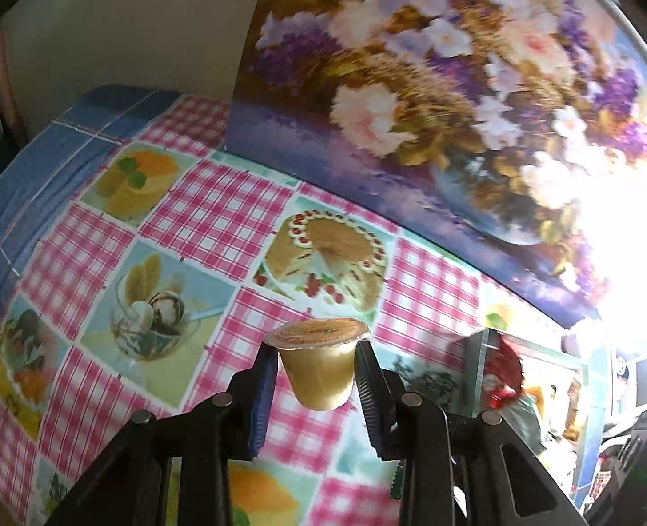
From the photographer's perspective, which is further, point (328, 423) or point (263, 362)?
point (328, 423)

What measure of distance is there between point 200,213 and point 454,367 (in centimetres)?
29.7

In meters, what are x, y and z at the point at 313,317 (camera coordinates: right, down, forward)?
(-0.008, 0.046, 0.228)

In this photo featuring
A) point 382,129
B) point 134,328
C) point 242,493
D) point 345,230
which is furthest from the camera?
point 345,230

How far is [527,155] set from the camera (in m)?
0.203

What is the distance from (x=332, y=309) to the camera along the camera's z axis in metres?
0.235

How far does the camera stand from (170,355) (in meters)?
0.183

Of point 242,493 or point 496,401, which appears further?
point 496,401

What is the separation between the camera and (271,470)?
0.521 ft

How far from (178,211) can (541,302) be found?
47.8 cm

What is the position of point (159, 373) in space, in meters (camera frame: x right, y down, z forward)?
(-0.128, 0.086, 0.173)

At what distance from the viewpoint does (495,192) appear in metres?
0.241

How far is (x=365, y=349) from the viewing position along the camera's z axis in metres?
0.105

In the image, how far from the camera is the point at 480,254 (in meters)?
0.292

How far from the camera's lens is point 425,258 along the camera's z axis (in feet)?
0.953

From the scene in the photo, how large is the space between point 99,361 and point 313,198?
267 millimetres

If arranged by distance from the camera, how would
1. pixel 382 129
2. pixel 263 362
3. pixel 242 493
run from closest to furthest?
1. pixel 263 362
2. pixel 242 493
3. pixel 382 129

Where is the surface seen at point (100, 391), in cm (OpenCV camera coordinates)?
(-18.2, 10.3, 14.8)

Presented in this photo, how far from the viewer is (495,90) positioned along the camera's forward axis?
17.8 cm

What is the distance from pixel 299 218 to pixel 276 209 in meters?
0.026

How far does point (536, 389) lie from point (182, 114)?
583 mm

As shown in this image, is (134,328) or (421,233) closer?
(134,328)

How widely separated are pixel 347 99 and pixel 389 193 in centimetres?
10.9
